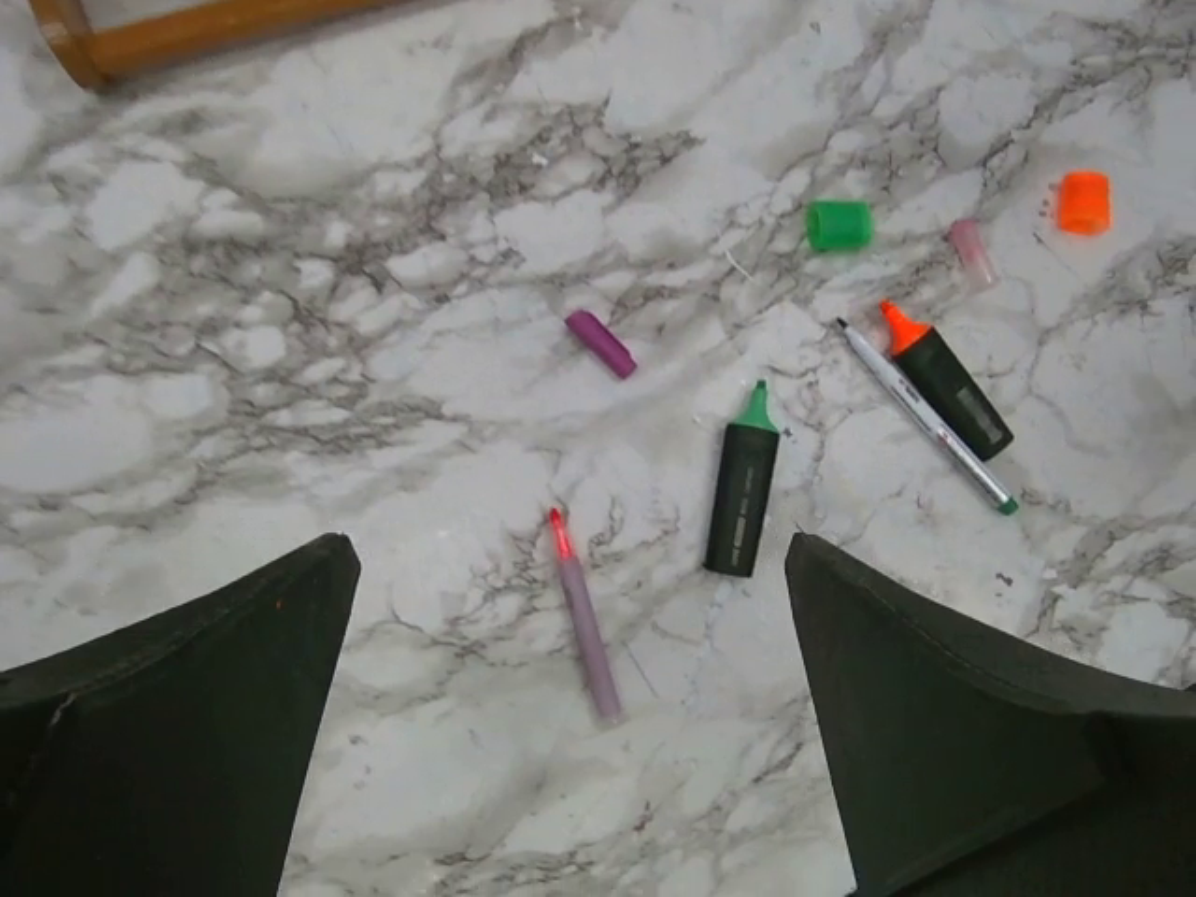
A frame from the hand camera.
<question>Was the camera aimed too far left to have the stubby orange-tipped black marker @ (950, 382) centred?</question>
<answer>Yes.</answer>
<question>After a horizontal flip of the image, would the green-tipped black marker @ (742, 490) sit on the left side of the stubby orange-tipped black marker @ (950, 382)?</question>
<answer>No.</answer>
